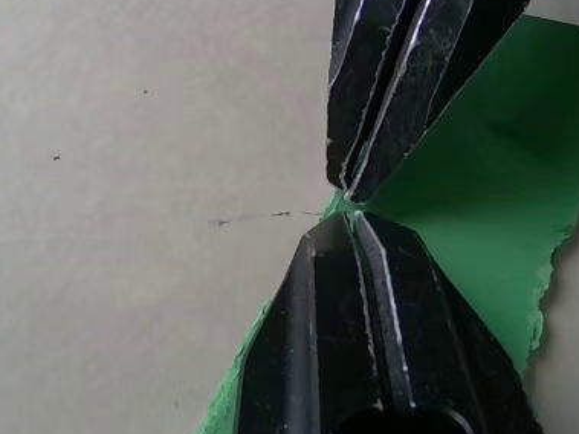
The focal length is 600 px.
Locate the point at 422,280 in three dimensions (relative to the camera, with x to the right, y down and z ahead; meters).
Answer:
(0.016, 0.008, 0.073)

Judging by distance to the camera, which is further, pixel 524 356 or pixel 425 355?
pixel 524 356

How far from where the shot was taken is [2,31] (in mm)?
131

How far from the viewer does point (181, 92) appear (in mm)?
123

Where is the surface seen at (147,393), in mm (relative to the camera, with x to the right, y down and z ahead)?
(-21, 27, 93)

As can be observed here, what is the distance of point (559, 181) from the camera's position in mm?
112

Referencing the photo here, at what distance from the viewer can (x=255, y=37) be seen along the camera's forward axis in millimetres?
131

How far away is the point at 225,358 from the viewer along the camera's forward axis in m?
0.095

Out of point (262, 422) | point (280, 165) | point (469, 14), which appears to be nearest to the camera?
point (262, 422)

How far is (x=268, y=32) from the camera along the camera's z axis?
13.1 centimetres

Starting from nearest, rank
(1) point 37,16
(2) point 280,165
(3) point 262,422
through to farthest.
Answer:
(3) point 262,422 → (2) point 280,165 → (1) point 37,16

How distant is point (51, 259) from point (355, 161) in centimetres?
5.5

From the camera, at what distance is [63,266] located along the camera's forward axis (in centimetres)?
10.3

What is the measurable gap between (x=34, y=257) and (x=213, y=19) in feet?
0.212

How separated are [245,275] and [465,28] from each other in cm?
5.3

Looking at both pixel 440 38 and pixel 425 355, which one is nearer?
pixel 425 355

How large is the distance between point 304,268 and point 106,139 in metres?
0.059

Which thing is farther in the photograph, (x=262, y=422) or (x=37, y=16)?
(x=37, y=16)

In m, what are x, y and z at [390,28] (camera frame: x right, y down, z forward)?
(0.015, -0.029, 0.090)

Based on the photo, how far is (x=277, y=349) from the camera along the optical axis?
0.215 ft

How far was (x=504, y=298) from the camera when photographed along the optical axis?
0.100 m

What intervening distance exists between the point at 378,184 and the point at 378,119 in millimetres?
10

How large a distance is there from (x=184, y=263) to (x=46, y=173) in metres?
0.033
